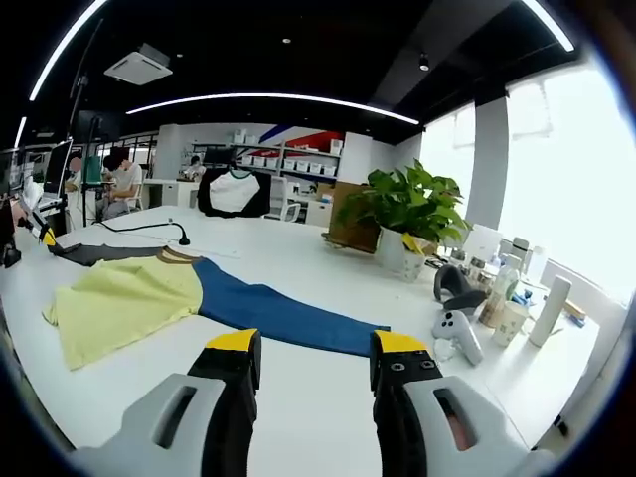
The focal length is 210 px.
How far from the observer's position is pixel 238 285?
15.61 inches

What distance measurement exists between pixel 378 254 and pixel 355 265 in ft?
0.356

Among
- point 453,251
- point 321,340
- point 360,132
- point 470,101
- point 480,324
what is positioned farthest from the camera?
point 360,132

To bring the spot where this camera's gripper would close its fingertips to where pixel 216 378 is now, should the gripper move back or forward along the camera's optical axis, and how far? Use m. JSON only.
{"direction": "back", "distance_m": 0.074}

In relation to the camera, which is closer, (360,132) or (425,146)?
(425,146)

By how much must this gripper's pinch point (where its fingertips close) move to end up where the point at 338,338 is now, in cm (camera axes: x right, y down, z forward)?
(2.4, 10.0, 16.9)

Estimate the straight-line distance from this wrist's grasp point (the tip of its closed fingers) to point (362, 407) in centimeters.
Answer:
15.1

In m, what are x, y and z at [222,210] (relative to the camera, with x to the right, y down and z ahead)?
(-0.534, -0.158, 1.108)

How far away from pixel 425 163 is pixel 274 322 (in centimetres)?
403.9

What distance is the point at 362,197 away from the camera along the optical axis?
661 millimetres

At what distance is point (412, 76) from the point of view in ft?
6.444

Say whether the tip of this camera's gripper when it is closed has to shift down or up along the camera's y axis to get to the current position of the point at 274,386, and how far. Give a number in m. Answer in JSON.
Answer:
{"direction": "down", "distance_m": 0.116}

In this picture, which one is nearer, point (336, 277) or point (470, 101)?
point (336, 277)

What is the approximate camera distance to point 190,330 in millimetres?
245

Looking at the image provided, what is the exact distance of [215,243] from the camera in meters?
0.610

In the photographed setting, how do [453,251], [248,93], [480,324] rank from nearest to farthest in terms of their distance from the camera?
[480,324] → [453,251] → [248,93]

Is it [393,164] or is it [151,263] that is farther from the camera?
[393,164]

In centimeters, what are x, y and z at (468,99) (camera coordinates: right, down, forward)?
(211.5, -191.2, 183.4)

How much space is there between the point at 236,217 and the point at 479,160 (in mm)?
2678

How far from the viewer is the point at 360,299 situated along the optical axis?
17.14 inches

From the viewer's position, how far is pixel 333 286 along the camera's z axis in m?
0.480

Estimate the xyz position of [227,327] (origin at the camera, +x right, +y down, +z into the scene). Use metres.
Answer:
(-0.134, 0.135, 0.276)

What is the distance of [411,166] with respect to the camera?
152.82 inches

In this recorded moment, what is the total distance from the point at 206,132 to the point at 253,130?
4.858 feet

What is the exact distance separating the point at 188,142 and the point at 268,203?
5.709 m

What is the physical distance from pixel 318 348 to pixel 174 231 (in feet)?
2.215

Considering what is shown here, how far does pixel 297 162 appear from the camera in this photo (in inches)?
189.17
